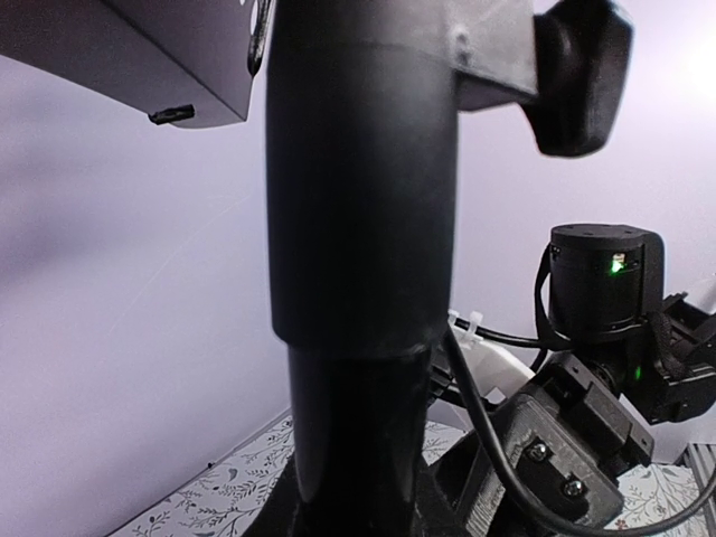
Let me know the depth of the surface at (96, 421). In centimeters, please. Digits only.
Answer: 34.3
Estimate the camera's range to the surface at (458, 308). In centimeters, please. Digits only.
Answer: 60.9
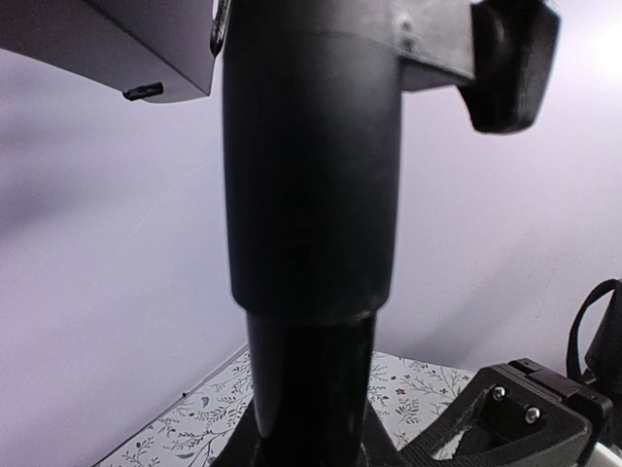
Let me know the depth of the surface at (532, 427). In centimeters, please. Digits only.
Answer: 9.9
Estimate the camera's range to the surface at (538, 218). In centimeters, please. Digits only.
Answer: 49.1
